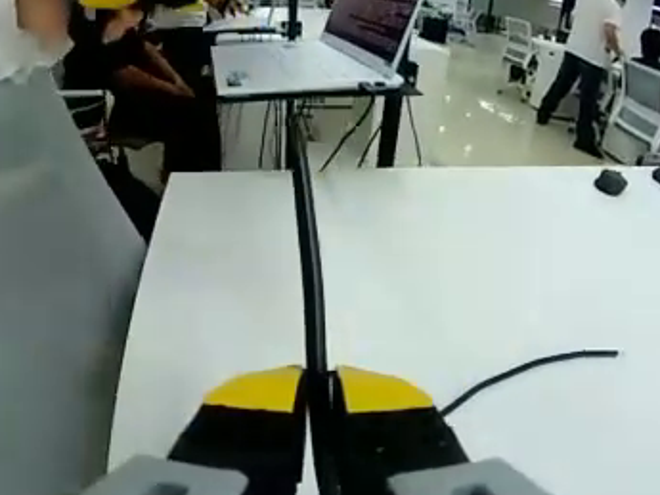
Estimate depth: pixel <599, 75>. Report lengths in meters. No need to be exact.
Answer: 2.61 meters from the camera.
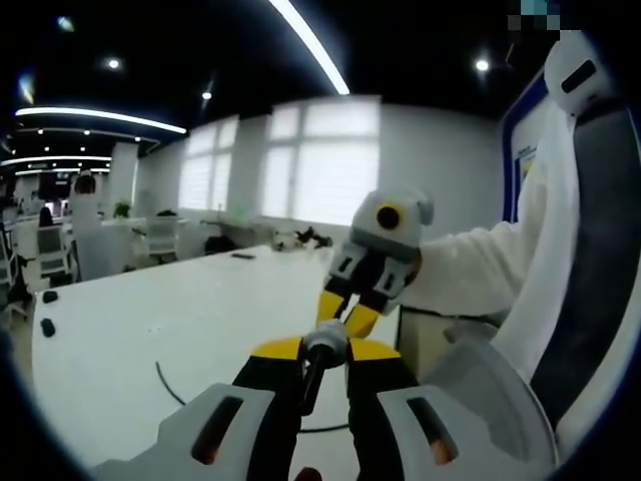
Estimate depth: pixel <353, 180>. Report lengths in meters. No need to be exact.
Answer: 2.38 meters from the camera.
